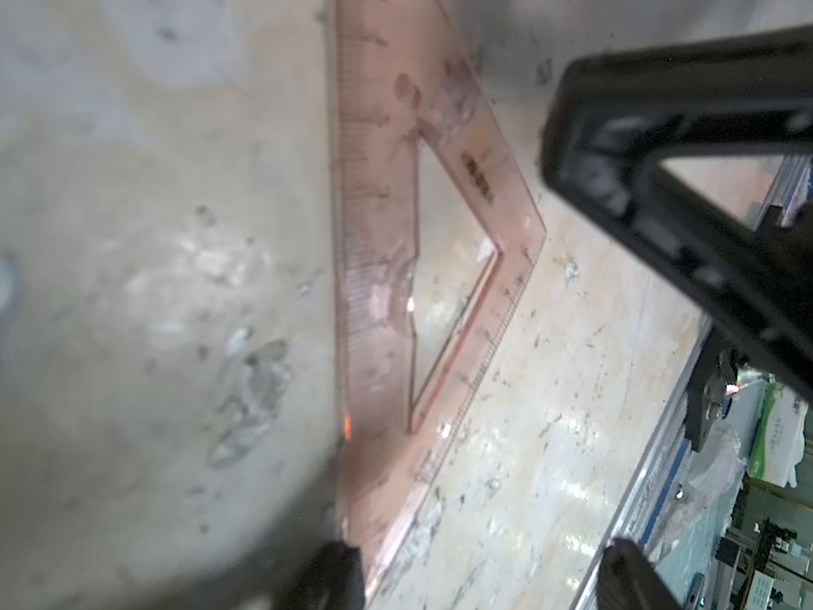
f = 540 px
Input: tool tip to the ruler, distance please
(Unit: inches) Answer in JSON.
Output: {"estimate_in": 2.9}
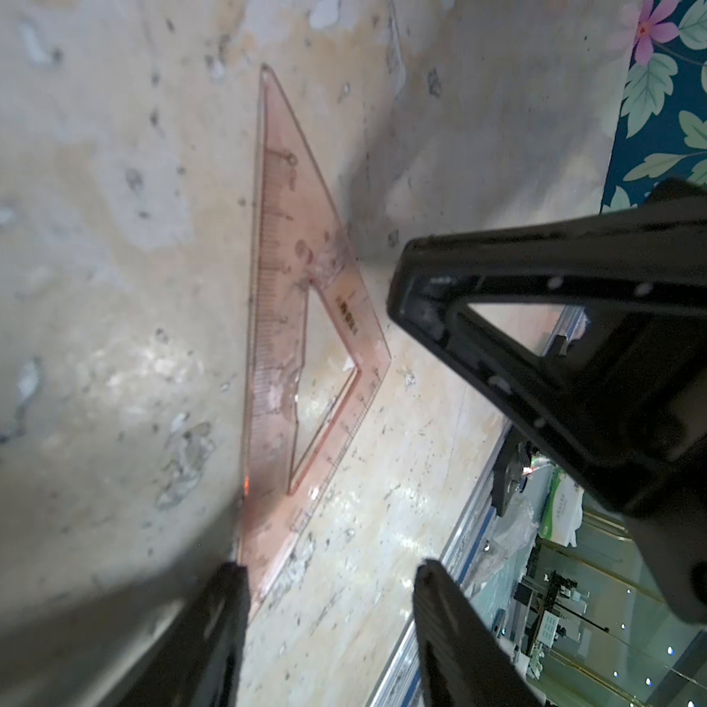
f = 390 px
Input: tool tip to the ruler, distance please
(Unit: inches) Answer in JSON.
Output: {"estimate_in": 2.8}
